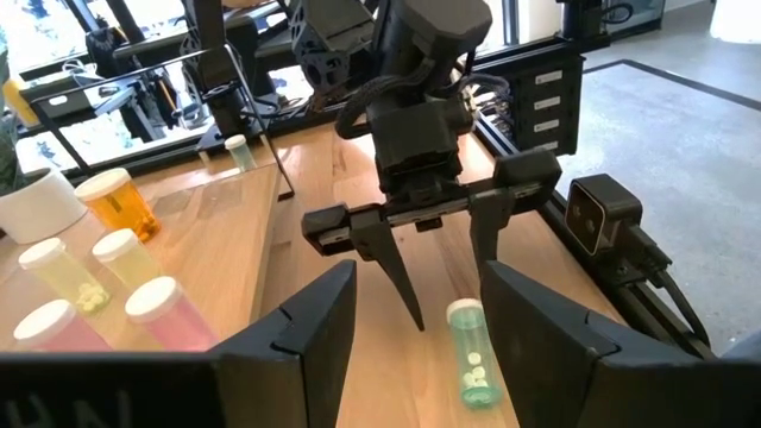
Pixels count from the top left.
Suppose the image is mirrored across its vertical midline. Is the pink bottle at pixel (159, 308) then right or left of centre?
Right.
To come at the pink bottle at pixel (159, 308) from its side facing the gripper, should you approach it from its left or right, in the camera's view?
Right.
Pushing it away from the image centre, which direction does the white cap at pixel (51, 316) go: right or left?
Left.
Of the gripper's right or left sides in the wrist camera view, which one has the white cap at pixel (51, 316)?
Left.
